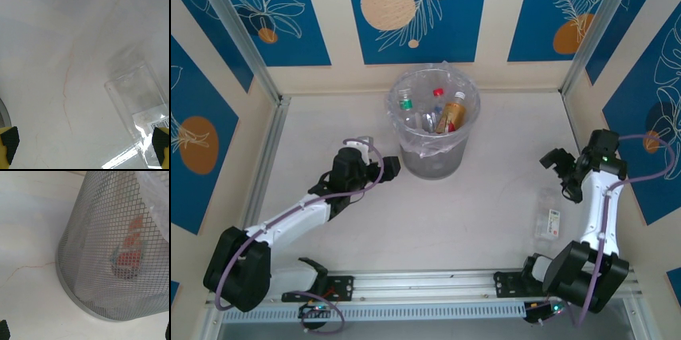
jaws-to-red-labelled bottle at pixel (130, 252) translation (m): 0.040 to the right, 0.022 up, 0.067 forward
